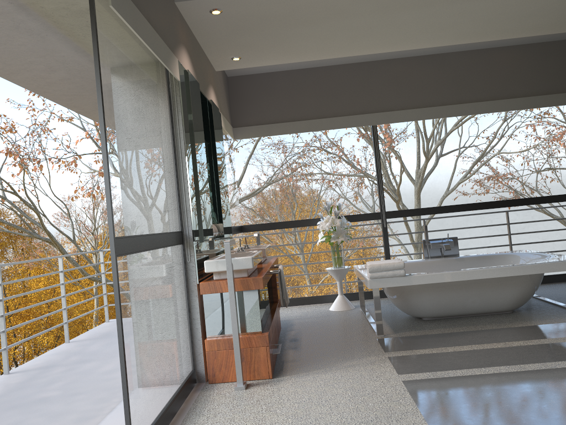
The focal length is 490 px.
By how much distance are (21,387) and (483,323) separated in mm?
3882

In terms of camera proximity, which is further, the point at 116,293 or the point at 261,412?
the point at 261,412

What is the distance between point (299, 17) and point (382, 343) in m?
2.82

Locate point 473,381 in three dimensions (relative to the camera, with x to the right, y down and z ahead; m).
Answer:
(1.16, 1.06, 2.99)

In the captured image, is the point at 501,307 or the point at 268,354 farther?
the point at 501,307

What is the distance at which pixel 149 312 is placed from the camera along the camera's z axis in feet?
14.9

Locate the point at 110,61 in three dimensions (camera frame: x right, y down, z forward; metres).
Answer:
(-1.96, -1.66, 5.57)

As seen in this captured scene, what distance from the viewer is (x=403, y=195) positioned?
7.75 metres

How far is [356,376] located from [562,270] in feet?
7.26

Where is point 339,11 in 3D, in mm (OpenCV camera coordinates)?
(471, -1640, 4113)

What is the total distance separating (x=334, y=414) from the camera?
2.69 m

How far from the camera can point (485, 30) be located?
16.0 ft

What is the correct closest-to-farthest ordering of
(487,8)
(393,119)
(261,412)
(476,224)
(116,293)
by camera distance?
(116,293)
(261,412)
(487,8)
(393,119)
(476,224)

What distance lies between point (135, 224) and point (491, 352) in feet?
10.9

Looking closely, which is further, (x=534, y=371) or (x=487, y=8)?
(x=487, y=8)

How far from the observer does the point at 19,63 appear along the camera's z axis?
3319mm

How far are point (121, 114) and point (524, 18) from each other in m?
4.13

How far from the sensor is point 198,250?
360 cm

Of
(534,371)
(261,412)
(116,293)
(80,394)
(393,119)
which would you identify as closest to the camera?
(116,293)

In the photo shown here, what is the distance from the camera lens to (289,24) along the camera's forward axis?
4270 millimetres

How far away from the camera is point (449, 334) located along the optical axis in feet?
13.5

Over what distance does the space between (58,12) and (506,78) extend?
536 cm

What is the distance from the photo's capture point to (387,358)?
363cm
